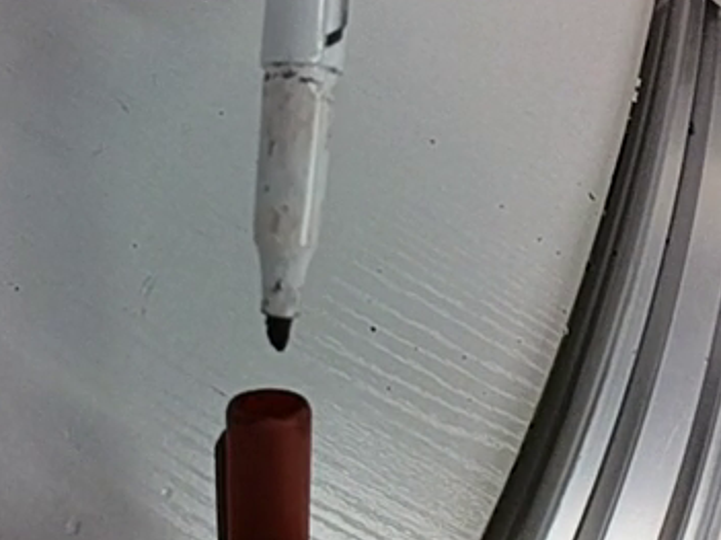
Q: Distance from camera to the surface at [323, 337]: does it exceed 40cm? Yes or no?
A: No.
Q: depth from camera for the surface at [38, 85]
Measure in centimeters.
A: 17.3cm.
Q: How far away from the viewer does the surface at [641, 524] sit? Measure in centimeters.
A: 18.4cm.
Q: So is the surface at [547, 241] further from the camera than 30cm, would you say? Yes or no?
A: No.
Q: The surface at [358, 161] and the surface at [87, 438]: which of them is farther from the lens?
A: The surface at [358, 161].
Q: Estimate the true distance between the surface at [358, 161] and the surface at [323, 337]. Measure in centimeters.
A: 5.4cm.
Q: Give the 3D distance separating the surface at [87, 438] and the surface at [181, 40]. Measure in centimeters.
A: 11.6cm.
